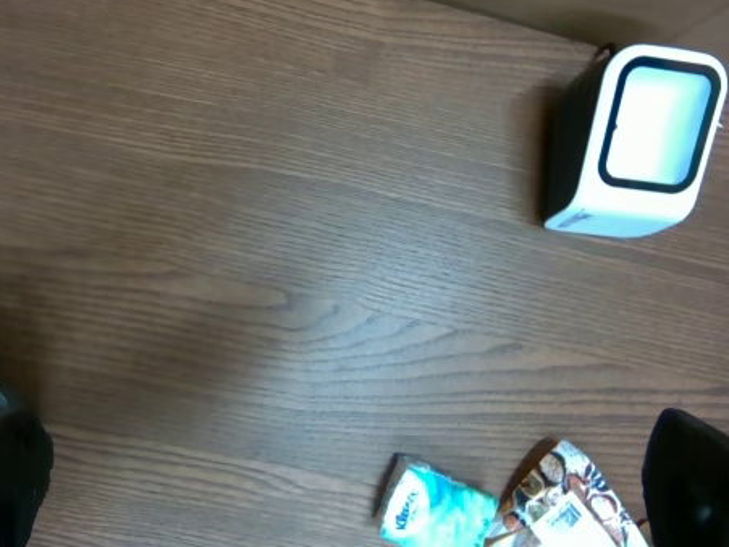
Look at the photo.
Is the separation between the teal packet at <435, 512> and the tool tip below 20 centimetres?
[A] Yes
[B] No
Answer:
[B] No
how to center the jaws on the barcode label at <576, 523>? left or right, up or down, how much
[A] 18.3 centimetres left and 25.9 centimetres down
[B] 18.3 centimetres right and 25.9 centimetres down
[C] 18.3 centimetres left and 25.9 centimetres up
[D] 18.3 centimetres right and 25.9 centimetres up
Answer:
[B] 18.3 centimetres right and 25.9 centimetres down
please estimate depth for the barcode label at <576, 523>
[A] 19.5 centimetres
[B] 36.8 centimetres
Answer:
[B] 36.8 centimetres
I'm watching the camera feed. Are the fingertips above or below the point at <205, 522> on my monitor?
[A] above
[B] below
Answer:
[A] above
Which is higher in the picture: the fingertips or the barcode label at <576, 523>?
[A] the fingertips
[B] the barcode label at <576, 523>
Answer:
[A] the fingertips
